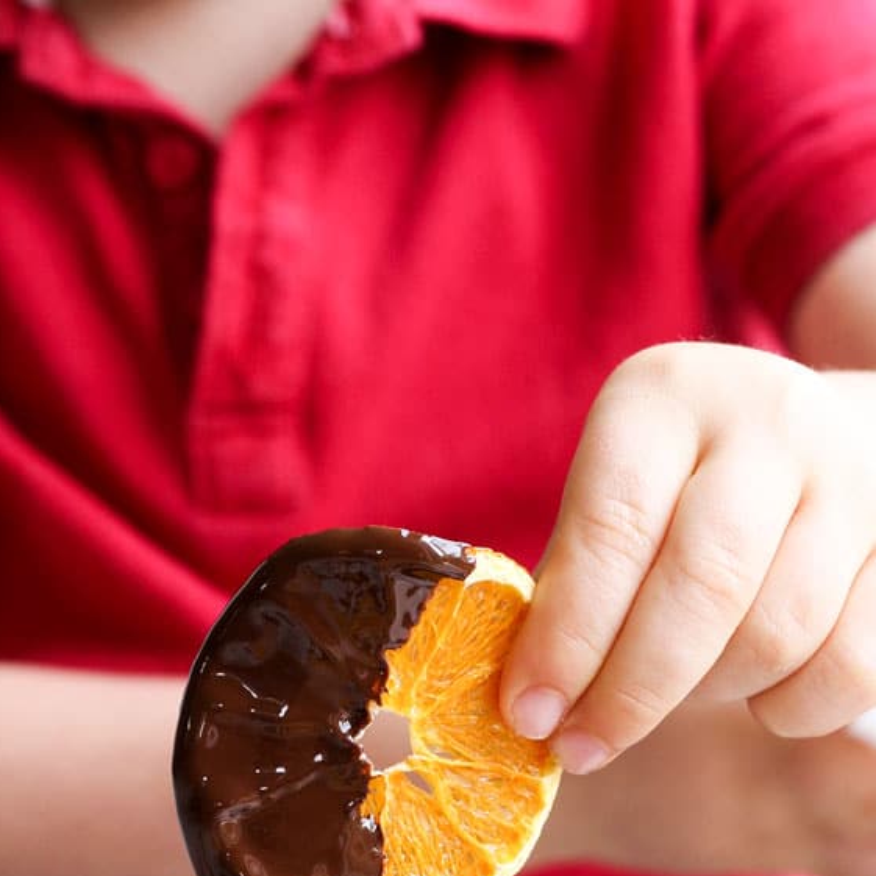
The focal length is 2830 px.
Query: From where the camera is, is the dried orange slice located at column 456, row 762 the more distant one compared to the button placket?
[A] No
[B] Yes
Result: A
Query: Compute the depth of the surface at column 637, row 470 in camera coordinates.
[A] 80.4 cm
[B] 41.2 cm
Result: B
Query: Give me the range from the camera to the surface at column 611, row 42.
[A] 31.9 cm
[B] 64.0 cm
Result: B
